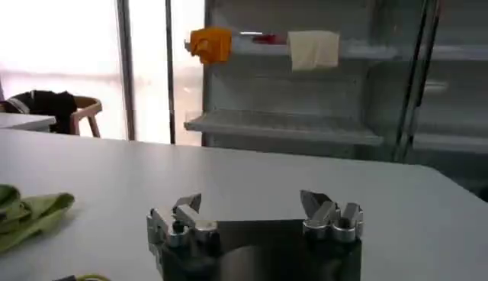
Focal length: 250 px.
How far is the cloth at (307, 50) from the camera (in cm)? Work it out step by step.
Actual size ≈ 19.4 cm
Edge pixels: (290, 51), (338, 49)
Size in the image = sqrt((338 - 290)^2 + (51 - 49)^2) = 48 px
Depth = focal length * actual size / size in the image = 250 * 19.4 / 48 = 101.0 cm
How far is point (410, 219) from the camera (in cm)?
35.5
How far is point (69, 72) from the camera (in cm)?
197.4
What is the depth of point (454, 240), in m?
0.31
